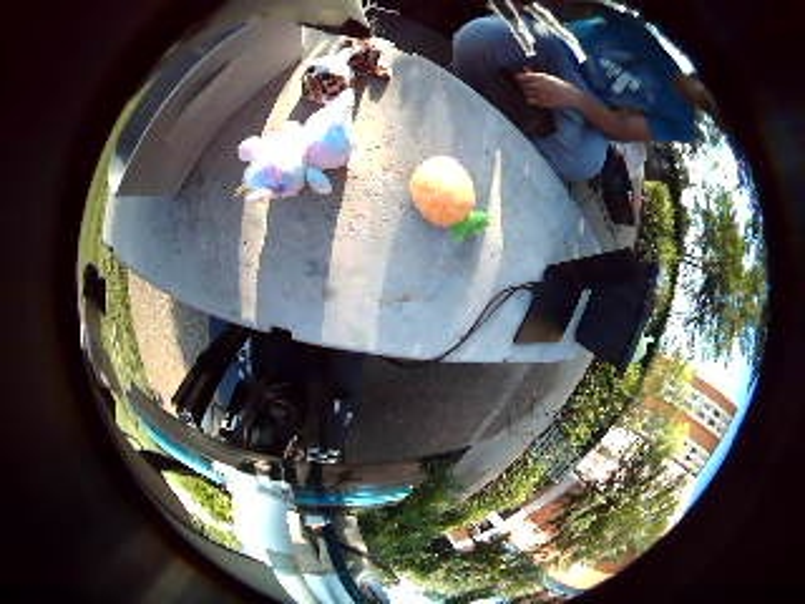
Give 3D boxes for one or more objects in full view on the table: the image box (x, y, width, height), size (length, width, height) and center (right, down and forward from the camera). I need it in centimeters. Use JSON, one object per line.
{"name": "orange pineapple plush toy", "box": [410, 156, 78, 83], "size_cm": [13.3, 8.4, 8.7], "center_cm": [6.1, -14.7, 25.7]}

